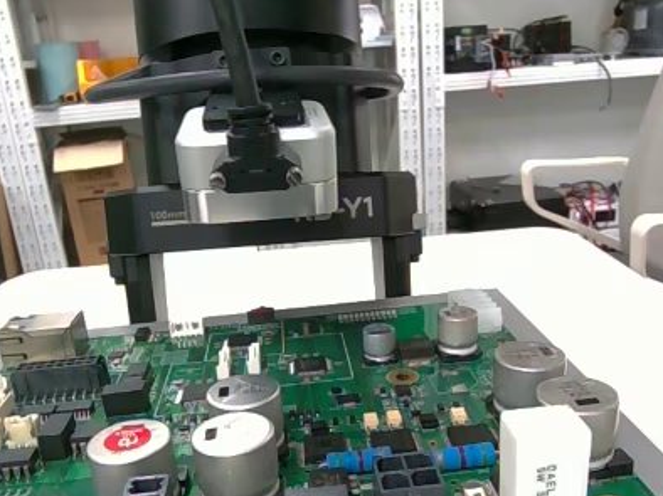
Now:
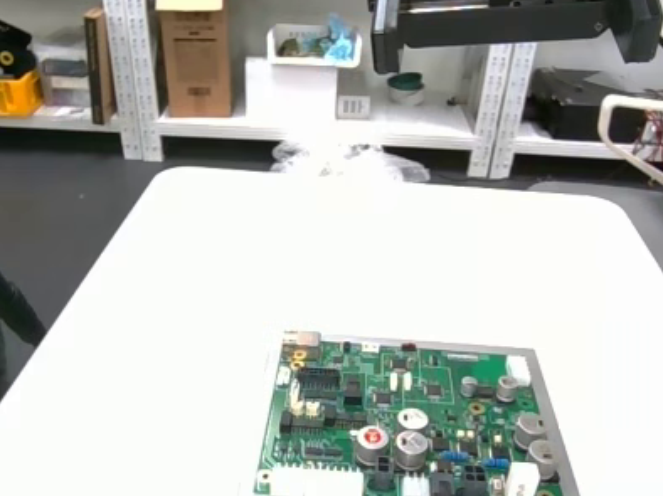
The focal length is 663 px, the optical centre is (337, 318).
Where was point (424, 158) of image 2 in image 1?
hidden
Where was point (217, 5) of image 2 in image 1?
[118, 160]
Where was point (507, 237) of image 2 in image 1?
[444, 277]
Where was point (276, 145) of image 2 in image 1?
hidden
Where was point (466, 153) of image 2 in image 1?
hidden
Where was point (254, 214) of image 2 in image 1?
[121, 301]
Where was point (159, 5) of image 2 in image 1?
[57, 168]
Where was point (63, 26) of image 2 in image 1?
out of view
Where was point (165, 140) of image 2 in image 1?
hidden
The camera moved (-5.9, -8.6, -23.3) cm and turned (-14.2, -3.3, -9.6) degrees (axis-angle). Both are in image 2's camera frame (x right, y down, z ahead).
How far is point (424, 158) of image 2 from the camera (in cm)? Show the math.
In image 1: hidden, so can't triangulate
Depth: about 275.4 cm
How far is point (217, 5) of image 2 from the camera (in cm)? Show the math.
In image 1: (118, 160)
Lens distortion: small
Without the rotation = (118, 160) rotated by (14.2, 3.3, 9.6) degrees = (186, -59)
Parallax in y = -59 - 5 = -64 px
Pixels from centre = -59 - 318 = -377 px
Depth = (focal length * move down - pixels from centre * move ahead) / parallax = (663 * (-8.6) - (-377) * (-23.3)) / (-64) = (-5701.8 - 8784.1) / (-64) = -14485.9 / (-64) = 226.3 cm
